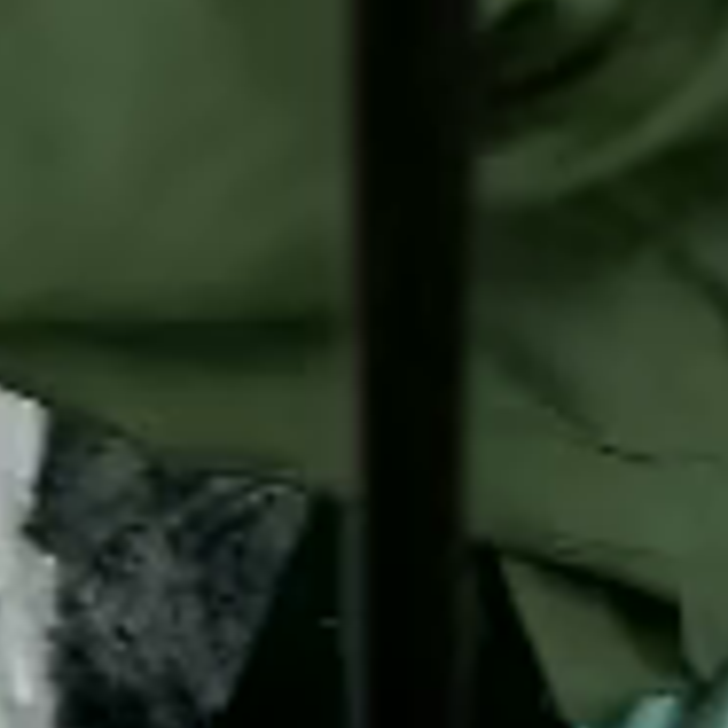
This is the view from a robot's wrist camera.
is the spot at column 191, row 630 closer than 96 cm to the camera yes
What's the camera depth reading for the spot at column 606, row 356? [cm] approximately 40.3 cm
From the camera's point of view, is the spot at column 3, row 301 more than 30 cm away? yes
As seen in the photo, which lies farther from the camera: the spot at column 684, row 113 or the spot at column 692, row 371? the spot at column 692, row 371
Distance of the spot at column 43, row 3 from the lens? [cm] approximately 36.3 cm
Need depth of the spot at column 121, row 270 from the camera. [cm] approximately 35.8 cm
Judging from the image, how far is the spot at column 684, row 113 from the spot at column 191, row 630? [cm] approximately 14.3 cm
